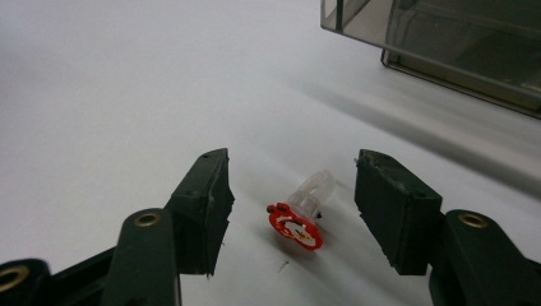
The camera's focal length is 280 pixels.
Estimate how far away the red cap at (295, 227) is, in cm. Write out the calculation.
True span ≈ 2.7 cm
Edges: (267, 206), (320, 246)
Span in the image = sqrt((320 - 267)^2 + (246 - 206)^2) = 66 px
Distance from the camera = focal length * true span / span in the image = 280 * 2.7 / 66 = 11.5 cm
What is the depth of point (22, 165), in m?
0.171
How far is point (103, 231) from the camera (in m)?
0.138
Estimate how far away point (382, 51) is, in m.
0.185
